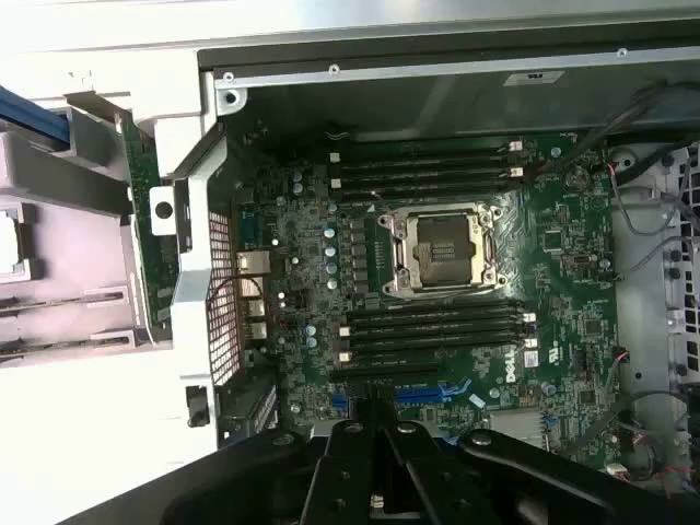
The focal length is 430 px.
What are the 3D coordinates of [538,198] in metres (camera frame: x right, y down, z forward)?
(0.157, -0.058, 0.355)

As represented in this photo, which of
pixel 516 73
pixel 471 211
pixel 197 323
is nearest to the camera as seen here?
pixel 197 323

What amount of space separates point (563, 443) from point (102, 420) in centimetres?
39.6

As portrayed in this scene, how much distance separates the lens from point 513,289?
14.02 inches

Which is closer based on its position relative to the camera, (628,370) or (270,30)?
(270,30)

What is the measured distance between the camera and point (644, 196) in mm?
371

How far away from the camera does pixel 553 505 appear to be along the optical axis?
0.085 m

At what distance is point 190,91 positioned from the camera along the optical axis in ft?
0.659

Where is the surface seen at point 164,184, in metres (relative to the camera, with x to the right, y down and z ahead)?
(-0.140, -0.063, 0.325)

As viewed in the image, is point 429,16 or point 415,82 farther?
point 415,82

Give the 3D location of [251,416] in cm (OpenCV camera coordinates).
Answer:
(-5.9, 8.9, 25.8)

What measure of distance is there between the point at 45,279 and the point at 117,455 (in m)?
0.164

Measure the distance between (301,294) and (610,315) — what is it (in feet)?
0.847

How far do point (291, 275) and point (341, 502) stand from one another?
285mm

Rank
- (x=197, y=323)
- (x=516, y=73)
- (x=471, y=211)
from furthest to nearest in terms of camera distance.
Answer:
(x=471, y=211)
(x=516, y=73)
(x=197, y=323)

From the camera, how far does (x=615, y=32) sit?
0.672ft

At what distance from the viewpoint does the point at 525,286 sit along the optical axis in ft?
1.169

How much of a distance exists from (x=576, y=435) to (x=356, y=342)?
0.203 metres

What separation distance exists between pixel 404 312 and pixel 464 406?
0.094 metres

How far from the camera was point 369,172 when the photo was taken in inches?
13.69

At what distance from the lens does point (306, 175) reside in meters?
0.352

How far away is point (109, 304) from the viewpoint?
34.9 centimetres
